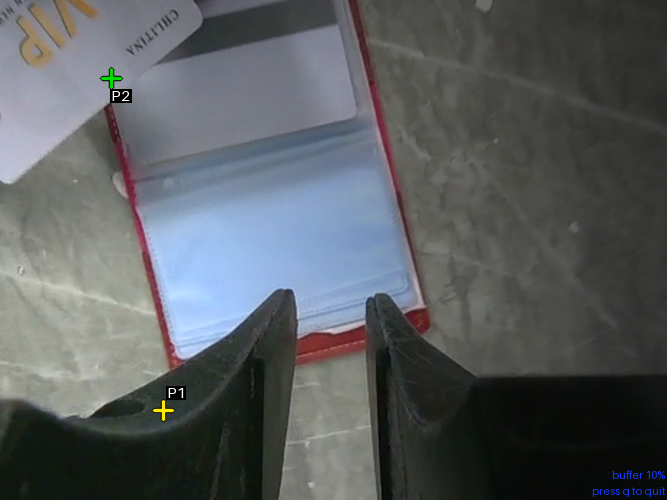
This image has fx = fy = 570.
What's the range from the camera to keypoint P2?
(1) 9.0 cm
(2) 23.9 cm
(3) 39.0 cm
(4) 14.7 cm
4

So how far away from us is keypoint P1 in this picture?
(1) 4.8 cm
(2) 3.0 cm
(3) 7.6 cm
3

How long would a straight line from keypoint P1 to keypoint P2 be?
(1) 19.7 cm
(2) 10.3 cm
2

